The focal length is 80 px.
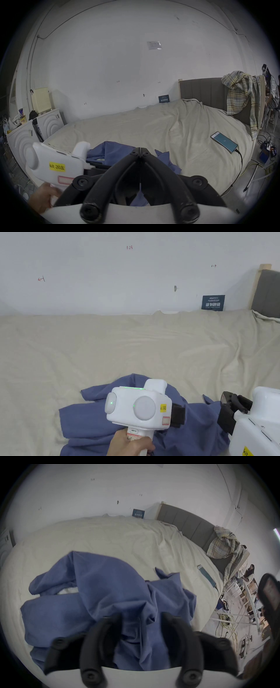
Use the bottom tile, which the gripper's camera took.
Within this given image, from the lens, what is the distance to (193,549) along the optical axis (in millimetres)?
543

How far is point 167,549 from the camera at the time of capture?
42.7cm

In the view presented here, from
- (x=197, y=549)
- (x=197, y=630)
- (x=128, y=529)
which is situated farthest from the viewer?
(x=197, y=549)

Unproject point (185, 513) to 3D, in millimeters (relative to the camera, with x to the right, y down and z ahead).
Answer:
(476, -663, 625)

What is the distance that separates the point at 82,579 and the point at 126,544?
0.258 m

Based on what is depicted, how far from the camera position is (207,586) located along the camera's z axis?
32.7cm

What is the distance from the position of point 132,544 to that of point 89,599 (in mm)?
308

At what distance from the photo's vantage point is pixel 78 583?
136 mm

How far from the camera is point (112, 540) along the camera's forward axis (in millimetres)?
348

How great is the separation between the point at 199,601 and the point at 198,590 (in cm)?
5.3

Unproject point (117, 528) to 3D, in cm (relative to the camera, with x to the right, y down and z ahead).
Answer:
(-14.4, -30.0, 45.4)

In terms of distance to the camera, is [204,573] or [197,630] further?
[204,573]

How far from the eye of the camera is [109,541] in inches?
13.25

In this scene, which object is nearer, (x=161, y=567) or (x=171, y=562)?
(x=161, y=567)

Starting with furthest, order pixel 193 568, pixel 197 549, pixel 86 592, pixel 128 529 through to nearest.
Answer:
pixel 197 549 > pixel 128 529 > pixel 193 568 > pixel 86 592

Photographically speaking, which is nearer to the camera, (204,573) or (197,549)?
(204,573)

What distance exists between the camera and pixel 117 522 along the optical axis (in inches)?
20.93

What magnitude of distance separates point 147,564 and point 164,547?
8.00 inches

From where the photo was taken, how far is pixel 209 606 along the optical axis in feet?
0.835

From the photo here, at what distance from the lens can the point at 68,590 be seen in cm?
15.7

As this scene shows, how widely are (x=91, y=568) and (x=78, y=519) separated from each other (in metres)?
0.747

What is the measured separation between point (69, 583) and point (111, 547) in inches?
8.46

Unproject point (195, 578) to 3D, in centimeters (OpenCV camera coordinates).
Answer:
(26.5, 1.0, 33.9)
